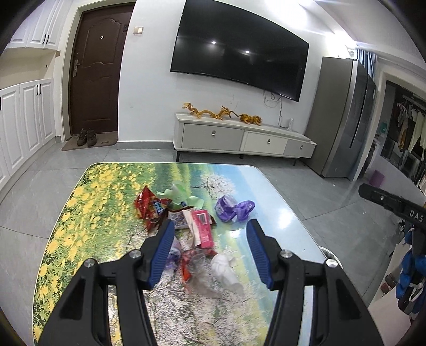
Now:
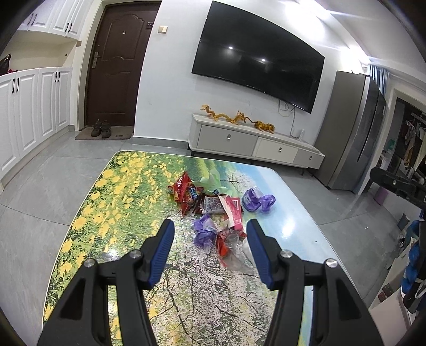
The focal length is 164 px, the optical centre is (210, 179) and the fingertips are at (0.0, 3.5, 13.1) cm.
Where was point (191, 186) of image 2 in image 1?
[156, 200]
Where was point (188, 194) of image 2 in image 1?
[153, 209]
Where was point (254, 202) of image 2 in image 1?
[228, 211]
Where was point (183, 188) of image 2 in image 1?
[144, 204]
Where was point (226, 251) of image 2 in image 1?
[187, 276]
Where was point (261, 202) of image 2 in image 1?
[236, 211]
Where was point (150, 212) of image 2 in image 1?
[115, 232]
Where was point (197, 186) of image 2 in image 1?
[163, 199]
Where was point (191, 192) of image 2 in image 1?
[156, 206]
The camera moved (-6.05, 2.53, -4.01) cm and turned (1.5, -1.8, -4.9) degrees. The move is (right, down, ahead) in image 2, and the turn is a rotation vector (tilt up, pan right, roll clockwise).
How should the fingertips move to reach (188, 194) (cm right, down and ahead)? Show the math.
Match in image 1: (153, 209)
Lens distortion: too large to triangulate
Depth by eye ~ 34.4 cm
Right of the camera ~ -4.7 cm
Down from the camera ~ 3.3 cm
From the fingertips = (right, down, depth) - fingertips = (-4.7, 3.3, 34.4) - (0.0, 3.5, 13.1) = (-4.7, -0.2, 21.3) cm
Between the fingers? no
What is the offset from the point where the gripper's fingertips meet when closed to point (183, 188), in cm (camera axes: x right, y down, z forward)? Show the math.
Match in image 1: (144, 204)
Lens distortion: too large to triangulate
Depth by eye ~ 32.4 cm
Right of the camera ~ -5.5 cm
Down from the camera ~ 1.9 cm
From the fingertips = (right, down, depth) - fingertips = (-5.5, 1.9, 32.4) - (0.0, 3.5, 13.1) = (-5.5, -1.6, 19.3) cm
Between the fingers? no
